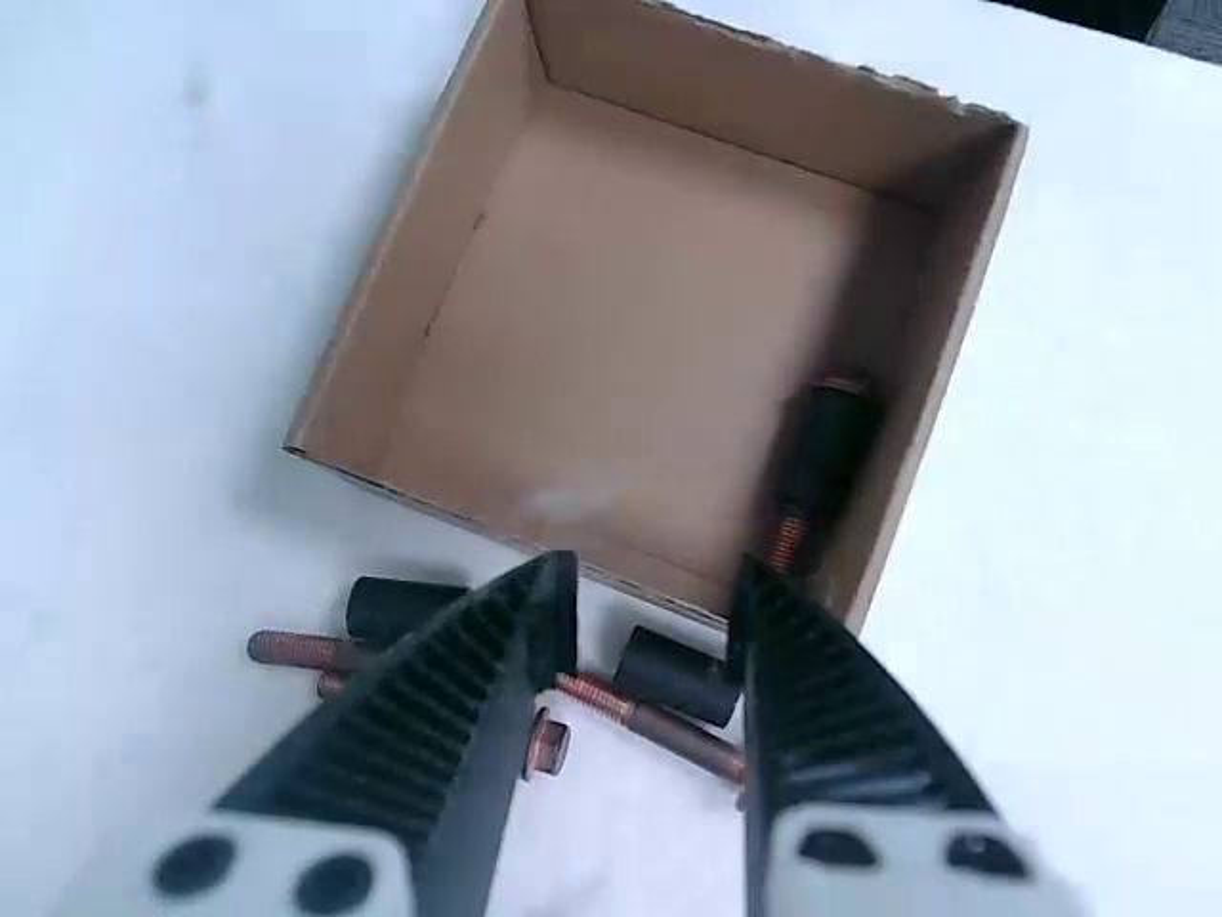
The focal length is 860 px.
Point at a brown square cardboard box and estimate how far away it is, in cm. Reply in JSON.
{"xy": [669, 214], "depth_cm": 27.8}
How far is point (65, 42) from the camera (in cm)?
30.5
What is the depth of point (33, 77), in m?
0.303
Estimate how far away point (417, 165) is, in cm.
23.6
